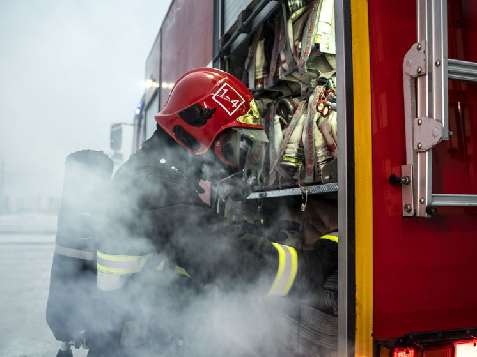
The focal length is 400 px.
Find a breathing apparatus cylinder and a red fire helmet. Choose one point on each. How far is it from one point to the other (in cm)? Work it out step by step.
Breathing apparatus cylinder: at (77, 246), depth ≈ 107.2 cm
Red fire helmet: at (209, 110), depth ≈ 111.5 cm
Gap across the image ≈ 50.8 cm
Depth gap = 111.5 - 107.2 = 4.3 cm
Total distance = √(gap across the image² + depth gap²) = √(50.8² + 4.3²) = 51.0 cm
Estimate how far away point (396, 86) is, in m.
0.75
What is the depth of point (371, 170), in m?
0.72
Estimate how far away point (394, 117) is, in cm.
74.6
